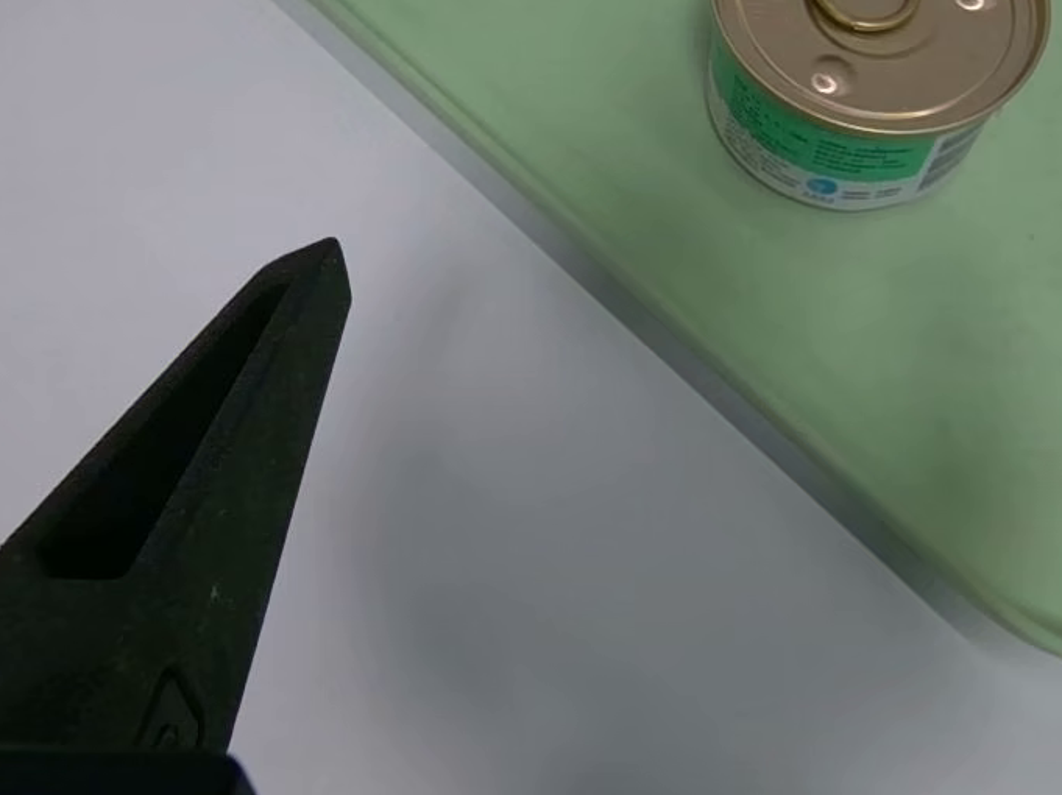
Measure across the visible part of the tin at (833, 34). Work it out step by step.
Physical size ≈ 6.5 cm
Edges: (711, 31), (1045, 40)
Size in pixels = √((1045 - 711)² + (40 - 31)²) = 334 px
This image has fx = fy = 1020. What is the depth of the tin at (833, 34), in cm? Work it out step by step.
Depth = focal length × physical size / size in pixels = 1020 × 6.5 / 334 = 19.9 cm
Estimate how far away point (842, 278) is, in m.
0.213
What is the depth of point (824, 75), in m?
0.191
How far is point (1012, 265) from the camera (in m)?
0.214
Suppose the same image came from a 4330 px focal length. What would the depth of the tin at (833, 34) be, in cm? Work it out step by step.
Depth = focal length × physical size / size in pixels = 4330 × 6.5 / 334 = 84.3 cm
